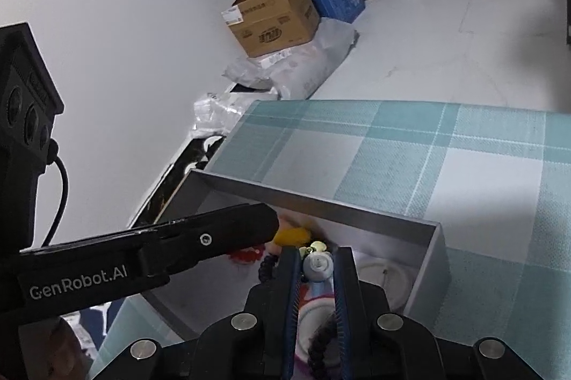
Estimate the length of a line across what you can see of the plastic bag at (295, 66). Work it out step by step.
Real size: about 40.7 cm
Endpoints: (253, 87), (356, 38)
Size in the image = sqrt((356 - 253)^2 + (87 - 38)^2) = 114 px
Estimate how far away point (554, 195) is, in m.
0.166
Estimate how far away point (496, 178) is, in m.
0.193
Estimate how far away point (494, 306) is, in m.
0.149
